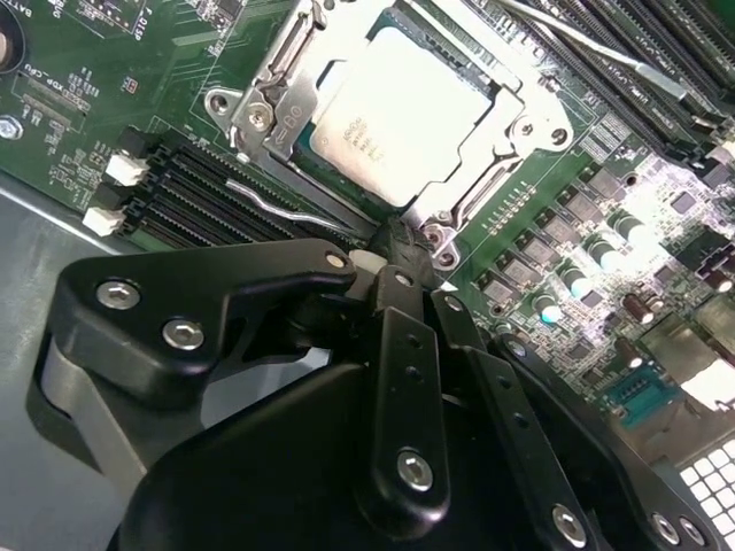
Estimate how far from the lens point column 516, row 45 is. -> around 5.3 inches
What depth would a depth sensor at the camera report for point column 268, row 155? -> around 5.8 inches
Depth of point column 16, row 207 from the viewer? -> around 5.9 inches
